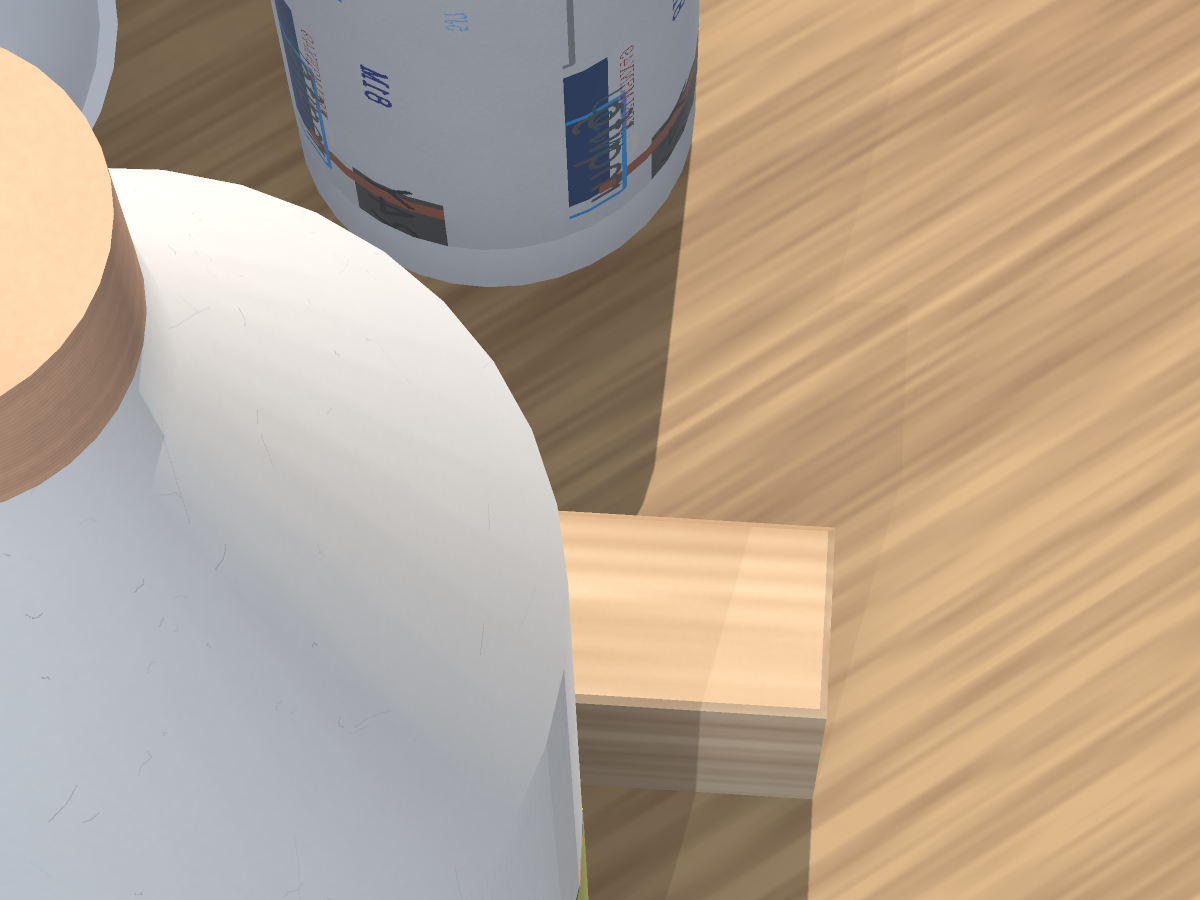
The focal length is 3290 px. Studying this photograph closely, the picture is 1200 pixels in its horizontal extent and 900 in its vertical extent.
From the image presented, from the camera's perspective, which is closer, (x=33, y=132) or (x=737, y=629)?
(x=33, y=132)

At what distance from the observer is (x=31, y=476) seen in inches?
9.04

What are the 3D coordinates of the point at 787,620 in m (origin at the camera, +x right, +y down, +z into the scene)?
(0.028, 0.025, 0.490)

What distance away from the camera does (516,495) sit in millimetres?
291

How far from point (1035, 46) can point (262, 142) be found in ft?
0.447

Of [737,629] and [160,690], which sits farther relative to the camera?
[737,629]

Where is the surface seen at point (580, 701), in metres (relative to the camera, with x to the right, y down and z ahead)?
(-0.003, 0.037, 0.487)

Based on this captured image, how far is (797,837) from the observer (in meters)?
0.525

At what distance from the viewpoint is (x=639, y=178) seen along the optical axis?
54.6 centimetres

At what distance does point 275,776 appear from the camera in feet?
0.863

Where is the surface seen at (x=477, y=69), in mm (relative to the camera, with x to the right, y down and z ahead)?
(-18, -57, 490)

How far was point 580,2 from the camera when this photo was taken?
0.479m

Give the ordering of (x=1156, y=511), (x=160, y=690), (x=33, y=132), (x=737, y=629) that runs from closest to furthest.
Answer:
(x=33, y=132)
(x=160, y=690)
(x=737, y=629)
(x=1156, y=511)

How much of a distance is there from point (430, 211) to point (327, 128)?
0.071 feet

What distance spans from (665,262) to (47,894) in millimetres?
313

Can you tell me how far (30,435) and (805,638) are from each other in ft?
0.904

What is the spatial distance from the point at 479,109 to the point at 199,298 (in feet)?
0.826

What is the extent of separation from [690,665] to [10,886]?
9.25 inches

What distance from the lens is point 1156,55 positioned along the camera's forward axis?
0.577 metres

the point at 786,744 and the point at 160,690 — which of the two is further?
the point at 786,744

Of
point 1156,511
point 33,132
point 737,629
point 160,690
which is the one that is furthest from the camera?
point 1156,511

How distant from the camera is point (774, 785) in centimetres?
52.0

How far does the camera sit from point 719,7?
0.581 meters
